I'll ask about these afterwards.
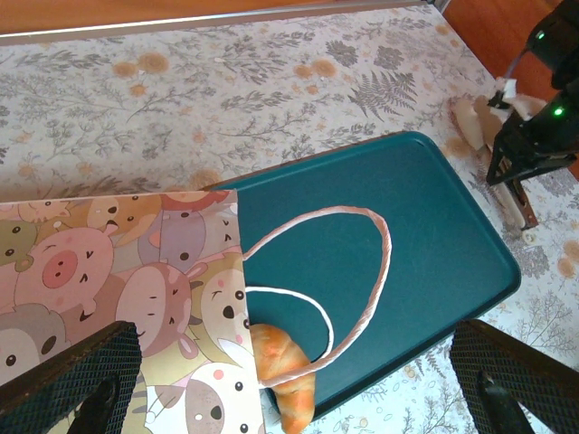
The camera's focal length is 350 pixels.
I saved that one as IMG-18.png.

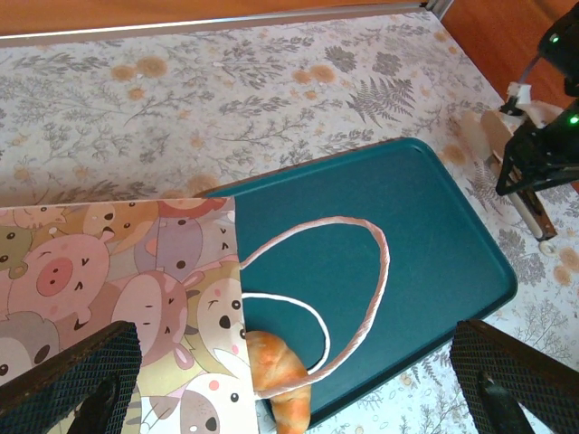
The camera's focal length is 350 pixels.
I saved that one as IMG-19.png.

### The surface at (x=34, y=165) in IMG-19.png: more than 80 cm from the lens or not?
no

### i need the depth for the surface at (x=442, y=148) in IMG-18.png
55.9 cm

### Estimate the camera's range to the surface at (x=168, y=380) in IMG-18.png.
18.3 cm

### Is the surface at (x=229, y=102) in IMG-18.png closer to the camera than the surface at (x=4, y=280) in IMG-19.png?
no

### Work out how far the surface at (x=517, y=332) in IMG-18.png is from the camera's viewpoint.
44.9 cm

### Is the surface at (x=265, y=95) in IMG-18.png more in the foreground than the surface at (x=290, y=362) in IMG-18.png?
no

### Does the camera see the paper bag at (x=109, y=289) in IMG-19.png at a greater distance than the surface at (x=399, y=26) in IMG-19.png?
no

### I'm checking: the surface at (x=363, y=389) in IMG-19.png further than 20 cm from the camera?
yes

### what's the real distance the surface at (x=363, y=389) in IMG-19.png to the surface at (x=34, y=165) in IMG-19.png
43.0 cm

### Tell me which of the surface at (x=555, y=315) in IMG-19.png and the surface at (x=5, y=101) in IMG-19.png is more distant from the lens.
the surface at (x=555, y=315) in IMG-19.png

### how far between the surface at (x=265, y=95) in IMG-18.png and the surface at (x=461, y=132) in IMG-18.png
33.3 cm

